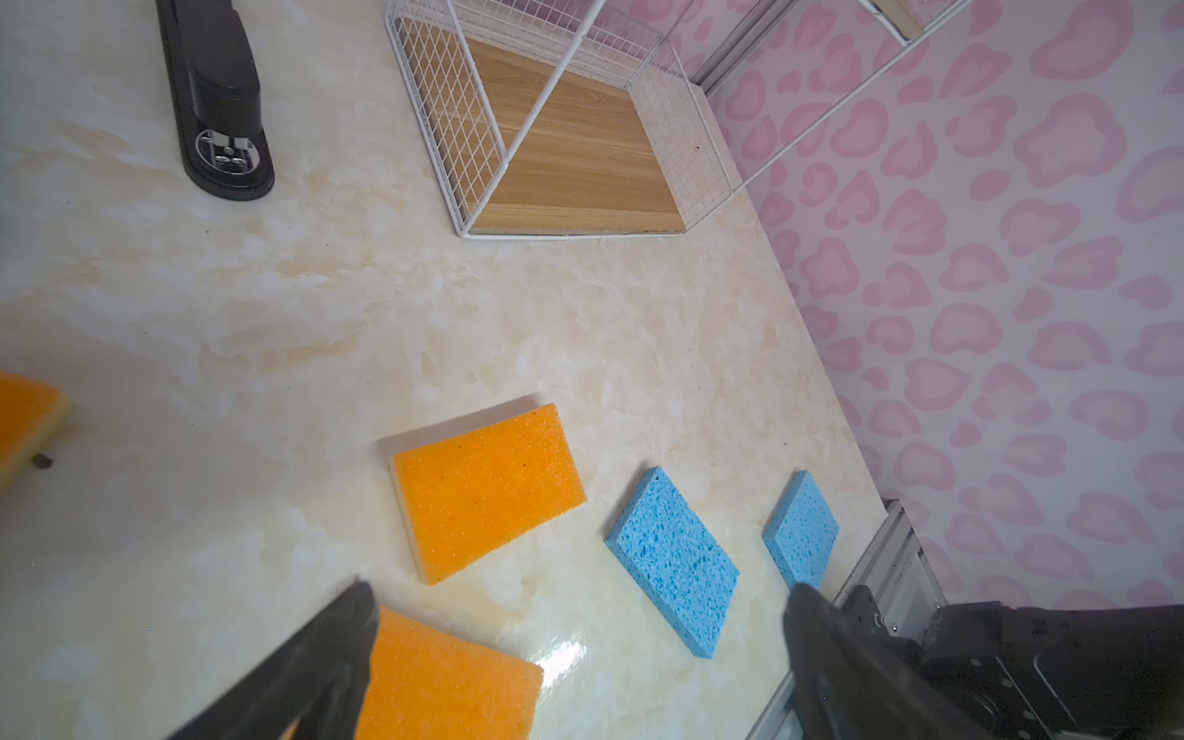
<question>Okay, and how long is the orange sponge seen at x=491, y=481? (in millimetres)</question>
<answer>113 millimetres</answer>
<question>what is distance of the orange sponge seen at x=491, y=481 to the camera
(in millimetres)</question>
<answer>258 millimetres</answer>
